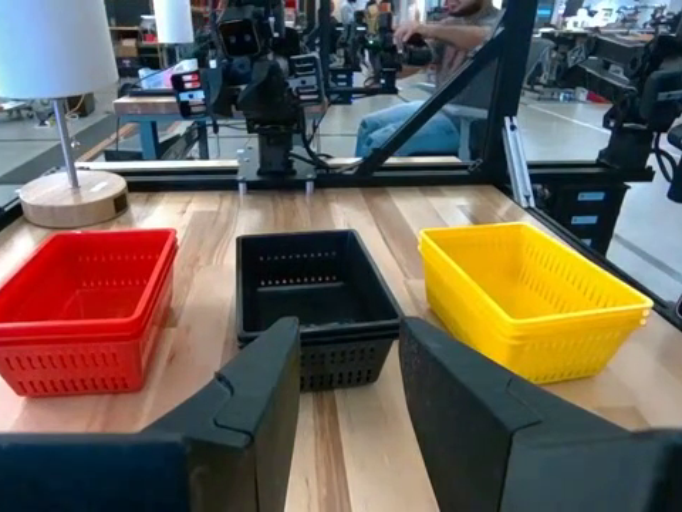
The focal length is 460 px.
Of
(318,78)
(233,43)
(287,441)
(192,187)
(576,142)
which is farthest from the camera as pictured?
(576,142)

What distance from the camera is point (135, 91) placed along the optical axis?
6.320 feet

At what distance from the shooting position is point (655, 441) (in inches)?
1.53

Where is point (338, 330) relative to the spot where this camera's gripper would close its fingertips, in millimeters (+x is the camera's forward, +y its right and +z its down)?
(201, -6, 30)

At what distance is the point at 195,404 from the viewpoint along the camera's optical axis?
0.064 meters

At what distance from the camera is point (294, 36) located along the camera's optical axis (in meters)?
0.551

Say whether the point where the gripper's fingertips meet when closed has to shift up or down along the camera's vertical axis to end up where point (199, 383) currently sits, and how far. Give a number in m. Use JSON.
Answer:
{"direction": "down", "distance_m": 0.079}

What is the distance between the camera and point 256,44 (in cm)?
51.5

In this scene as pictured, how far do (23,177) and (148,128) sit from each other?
62.50 inches

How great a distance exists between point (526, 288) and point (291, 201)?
38.9 centimetres

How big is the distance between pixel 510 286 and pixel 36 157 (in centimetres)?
393.5

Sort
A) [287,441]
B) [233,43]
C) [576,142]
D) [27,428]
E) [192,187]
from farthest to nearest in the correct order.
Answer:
[576,142] > [192,187] > [233,43] > [27,428] > [287,441]

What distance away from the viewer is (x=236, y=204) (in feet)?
2.337

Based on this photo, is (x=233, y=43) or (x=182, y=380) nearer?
(x=182, y=380)

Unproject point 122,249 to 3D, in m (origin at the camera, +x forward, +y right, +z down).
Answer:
(0.434, -0.212, -0.006)

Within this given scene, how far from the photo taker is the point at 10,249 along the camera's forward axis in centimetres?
55.1

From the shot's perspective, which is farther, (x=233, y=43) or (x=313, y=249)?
(x=233, y=43)

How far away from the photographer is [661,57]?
0.661 metres

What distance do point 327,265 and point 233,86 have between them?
254mm

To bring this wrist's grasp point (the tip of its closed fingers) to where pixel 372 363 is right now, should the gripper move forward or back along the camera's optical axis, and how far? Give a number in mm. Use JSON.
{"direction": "forward", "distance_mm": 227}

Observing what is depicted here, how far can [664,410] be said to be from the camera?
345 millimetres

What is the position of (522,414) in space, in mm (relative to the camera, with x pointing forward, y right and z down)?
(63, 24, 21)

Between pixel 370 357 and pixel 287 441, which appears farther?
pixel 370 357

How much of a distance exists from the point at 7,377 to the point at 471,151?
0.757 m

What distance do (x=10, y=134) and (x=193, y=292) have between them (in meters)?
4.651

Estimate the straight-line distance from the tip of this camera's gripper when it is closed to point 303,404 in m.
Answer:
0.245

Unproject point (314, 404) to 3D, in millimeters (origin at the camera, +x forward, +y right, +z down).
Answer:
(337, -20, 109)
